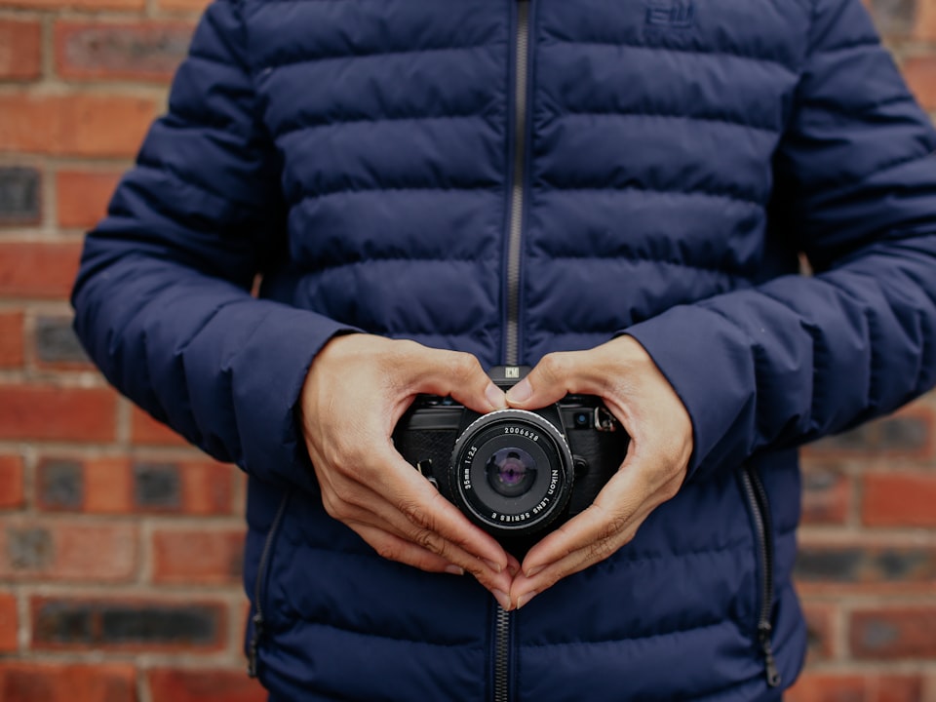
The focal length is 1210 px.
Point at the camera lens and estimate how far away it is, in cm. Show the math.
Pixel: (511, 472)
Edges: (465, 428), (557, 517)
Size in pixels = √((557 - 465)² + (517 - 428)²) = 128 px
Actual size ≈ 7.7 cm
Distance = focal length · actual size / size in pixels = 1210 · 7.7 / 128 = 72.8 cm
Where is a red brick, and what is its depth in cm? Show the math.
Pixel: (129, 623)
Edges: (34, 623), (225, 625)
Size in pixels = √((225 - 34)² + (625 - 623)²) = 191 px
Actual size ≈ 19.5 cm
Distance = focal length · actual size / size in pixels = 1210 · 19.5 / 191 = 123.5 cm
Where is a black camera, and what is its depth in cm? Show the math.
Pixel: (515, 459)
Edges: (395, 447), (616, 467)
Size in pixels = √((616 - 395)² + (467 - 447)²) = 222 px
Actual size ≈ 13.6 cm
Distance = focal length · actual size / size in pixels = 1210 · 13.6 / 222 = 74.1 cm
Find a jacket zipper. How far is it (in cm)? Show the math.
Pixel: (765, 567)
Edges: (755, 468), (772, 685)
Size in pixels = √((772 - 755)² + (685 - 468)²) = 218 px
Actual size ≈ 15.1 cm
Distance = focal length · actual size / size in pixels = 1210 · 15.1 / 218 = 83.8 cm
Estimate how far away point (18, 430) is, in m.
1.193
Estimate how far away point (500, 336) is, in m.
0.814
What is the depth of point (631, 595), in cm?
80.5
